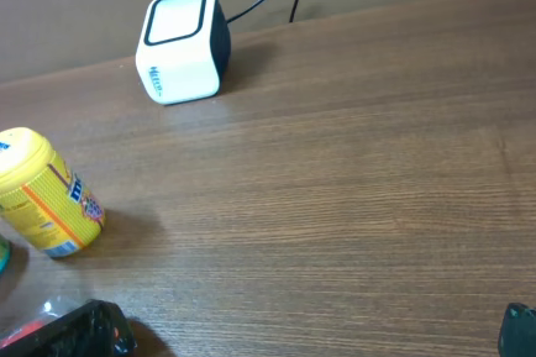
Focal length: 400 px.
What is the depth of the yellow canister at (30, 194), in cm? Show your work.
Real span ≈ 5.8 cm
Opposite edges: (8, 222), (62, 158)
Span in the image = √((62 - 8)² + (222 - 158)²) = 84 px
Distance = focal length · real span / span in the image = 400 · 5.8 / 84 = 27.6 cm
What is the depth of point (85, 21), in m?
0.611
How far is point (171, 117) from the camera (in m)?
0.443
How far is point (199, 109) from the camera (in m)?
0.441
